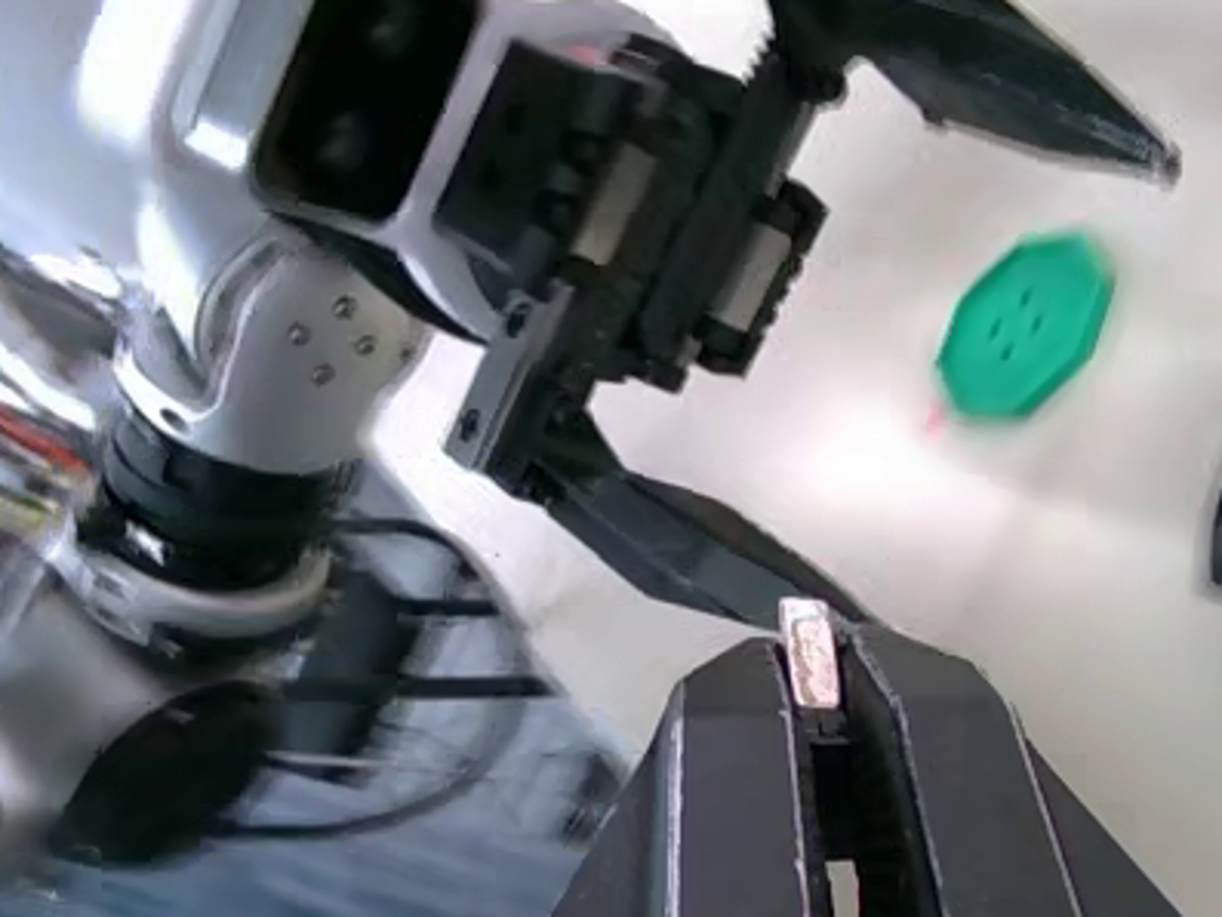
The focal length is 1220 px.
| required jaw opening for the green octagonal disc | 46mm. |
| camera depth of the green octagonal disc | 278mm. |
